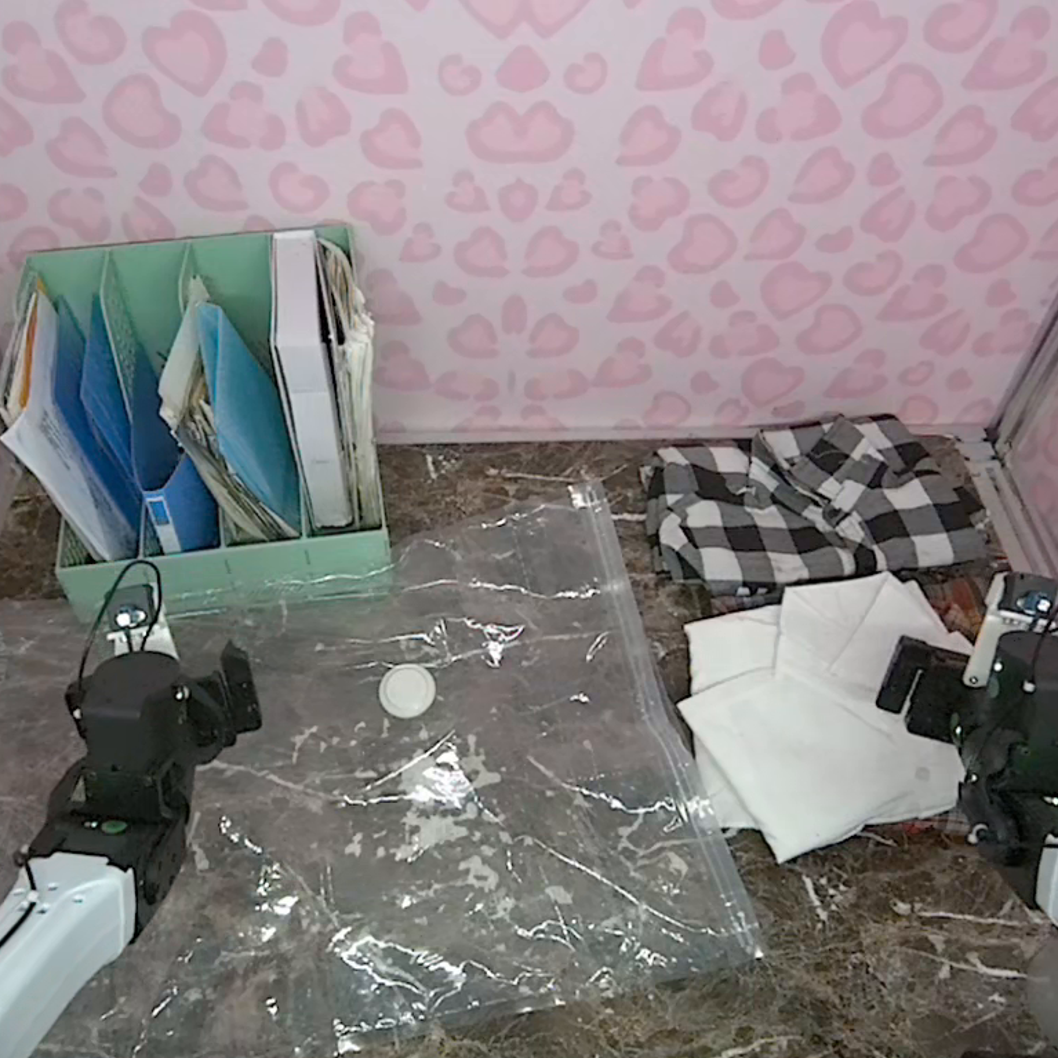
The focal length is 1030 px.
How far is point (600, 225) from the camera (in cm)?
107.3
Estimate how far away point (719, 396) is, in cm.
124.2
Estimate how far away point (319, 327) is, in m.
0.965
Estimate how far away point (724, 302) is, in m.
1.140
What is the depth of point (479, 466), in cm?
121.2
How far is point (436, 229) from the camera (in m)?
1.071
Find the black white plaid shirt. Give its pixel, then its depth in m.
(889, 486), 1.148 m
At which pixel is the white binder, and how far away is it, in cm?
(301, 323), 96.5 cm
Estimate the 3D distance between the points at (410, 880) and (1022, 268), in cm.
88.9
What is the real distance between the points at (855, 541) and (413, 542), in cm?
46.9
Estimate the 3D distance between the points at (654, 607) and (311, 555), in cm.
36.0
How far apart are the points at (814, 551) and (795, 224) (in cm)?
34.1
